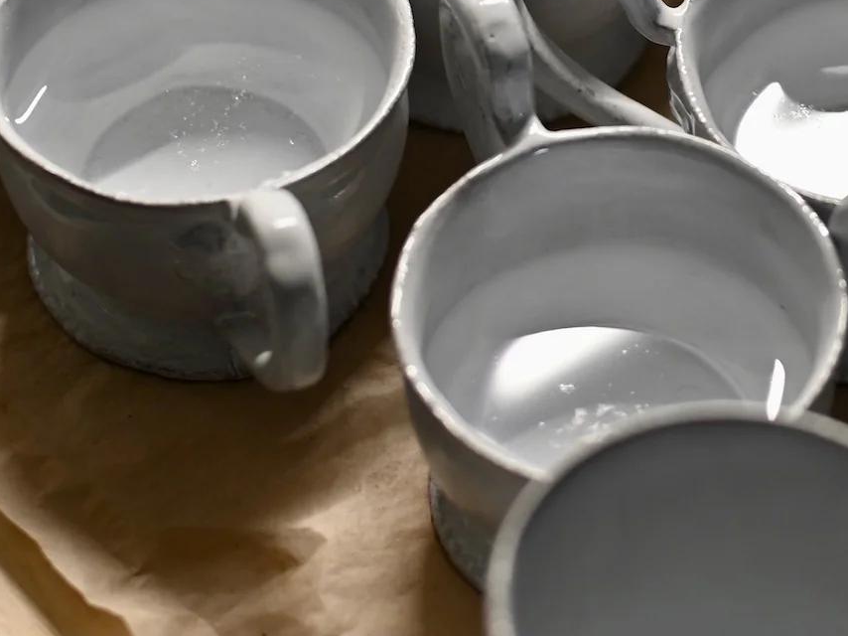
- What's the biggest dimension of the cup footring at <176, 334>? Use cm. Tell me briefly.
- The overall length of the cup footring at <176, 334> works out to 6.2 cm.
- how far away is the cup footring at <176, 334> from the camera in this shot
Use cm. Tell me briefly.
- Looking through the camera, the cup footring at <176, 334> is about 87.0 cm away.
